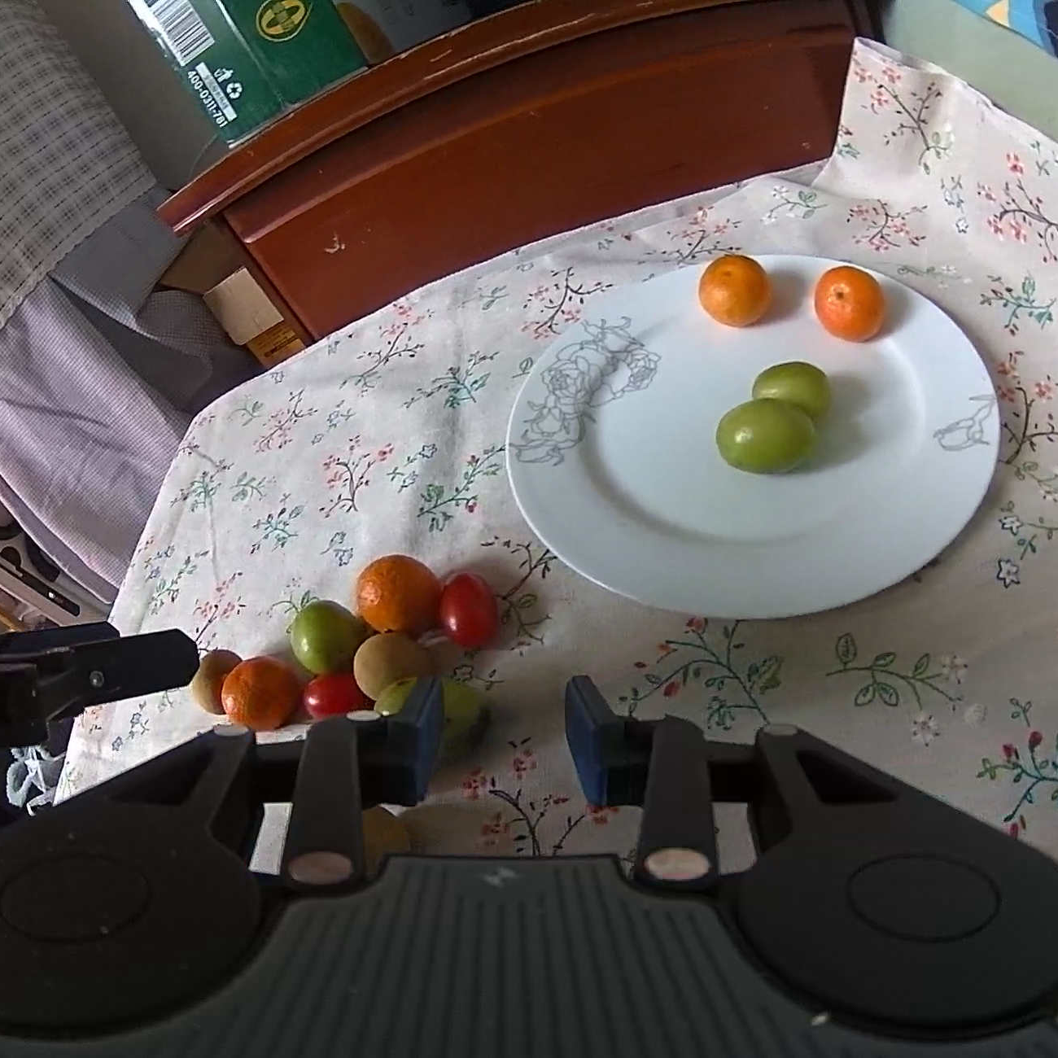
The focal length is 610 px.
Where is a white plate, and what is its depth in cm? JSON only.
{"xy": [621, 479], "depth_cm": 23.3}
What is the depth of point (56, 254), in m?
0.426
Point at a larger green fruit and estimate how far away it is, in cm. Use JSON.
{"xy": [327, 633], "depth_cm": 22.6}
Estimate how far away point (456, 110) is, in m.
0.287
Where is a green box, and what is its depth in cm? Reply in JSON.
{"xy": [251, 60], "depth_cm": 24.5}
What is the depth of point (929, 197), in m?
0.235
